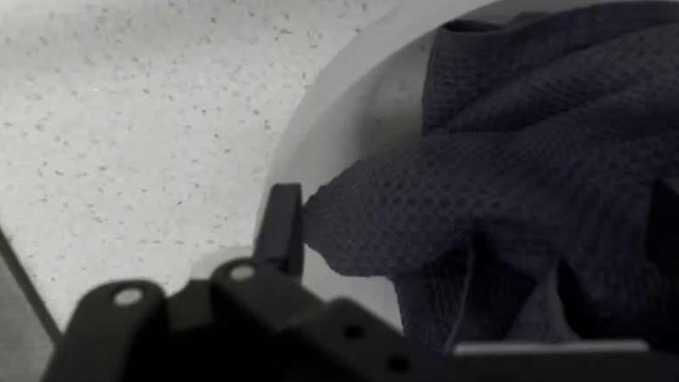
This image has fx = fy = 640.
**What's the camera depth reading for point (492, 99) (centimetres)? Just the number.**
23.3

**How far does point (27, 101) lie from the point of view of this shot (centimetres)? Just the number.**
26.5

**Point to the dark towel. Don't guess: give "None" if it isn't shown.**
(578, 151)

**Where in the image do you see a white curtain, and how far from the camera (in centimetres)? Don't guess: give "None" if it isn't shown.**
None

